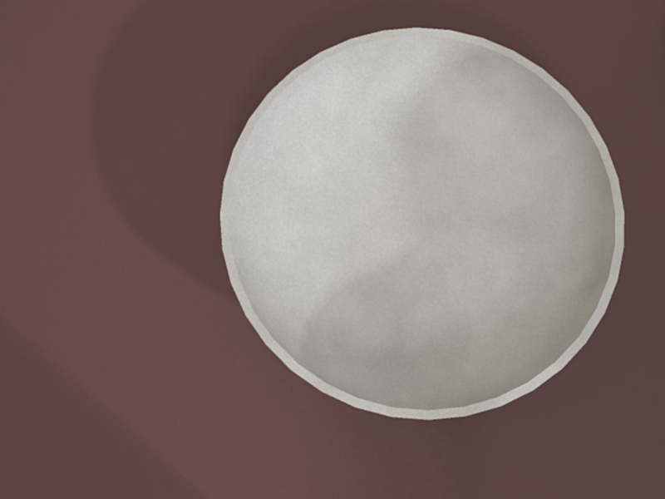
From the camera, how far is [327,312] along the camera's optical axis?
306mm

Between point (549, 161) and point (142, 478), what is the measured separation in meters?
0.188

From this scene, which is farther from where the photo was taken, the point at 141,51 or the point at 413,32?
the point at 141,51

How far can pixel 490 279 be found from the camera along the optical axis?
12.29 inches

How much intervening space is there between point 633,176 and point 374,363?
0.413ft

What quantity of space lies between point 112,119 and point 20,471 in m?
0.137

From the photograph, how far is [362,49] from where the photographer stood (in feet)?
0.991

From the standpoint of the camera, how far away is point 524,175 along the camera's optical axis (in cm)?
31.6

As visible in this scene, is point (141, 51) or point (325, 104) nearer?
point (325, 104)

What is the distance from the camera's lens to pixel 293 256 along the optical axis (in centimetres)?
31.0

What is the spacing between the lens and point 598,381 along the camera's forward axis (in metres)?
0.308

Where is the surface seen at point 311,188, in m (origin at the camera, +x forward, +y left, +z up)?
(0.317, 0.008, 0.023)

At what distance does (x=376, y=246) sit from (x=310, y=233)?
2.5cm

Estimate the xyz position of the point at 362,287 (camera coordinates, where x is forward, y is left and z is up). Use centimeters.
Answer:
(31.2, -1.1, -1.4)

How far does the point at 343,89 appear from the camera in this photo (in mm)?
313

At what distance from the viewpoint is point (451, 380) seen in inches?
11.49

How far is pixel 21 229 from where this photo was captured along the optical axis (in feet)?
1.052

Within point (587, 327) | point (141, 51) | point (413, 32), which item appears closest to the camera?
point (587, 327)

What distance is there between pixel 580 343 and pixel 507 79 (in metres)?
0.100

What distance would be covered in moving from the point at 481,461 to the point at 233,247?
0.385 feet

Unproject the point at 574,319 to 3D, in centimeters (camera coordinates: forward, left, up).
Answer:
(28.7, -8.3, -2.4)

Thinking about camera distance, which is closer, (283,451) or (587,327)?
(587,327)

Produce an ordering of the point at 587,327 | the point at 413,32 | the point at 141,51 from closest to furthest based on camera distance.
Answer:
the point at 587,327
the point at 413,32
the point at 141,51
